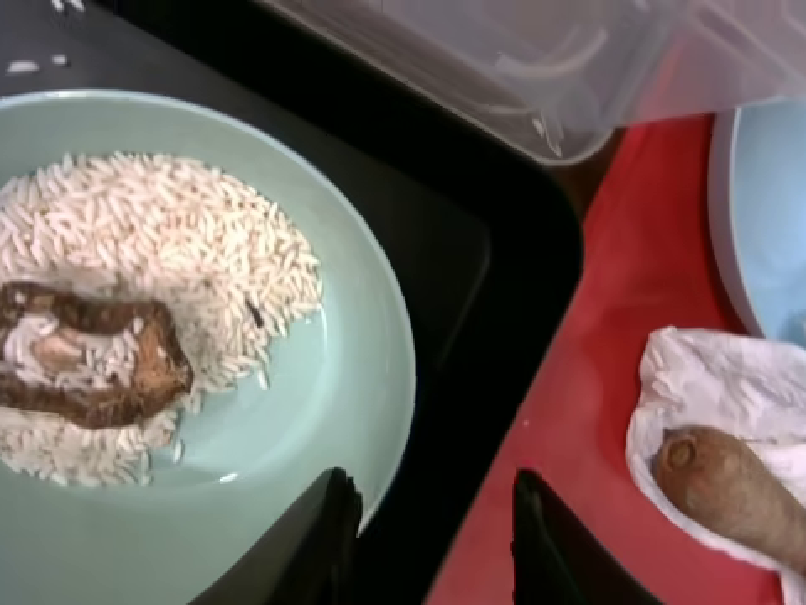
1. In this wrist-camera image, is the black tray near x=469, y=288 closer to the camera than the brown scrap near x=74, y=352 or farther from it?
farther
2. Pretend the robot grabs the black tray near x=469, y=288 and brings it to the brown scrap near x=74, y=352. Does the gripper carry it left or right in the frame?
left
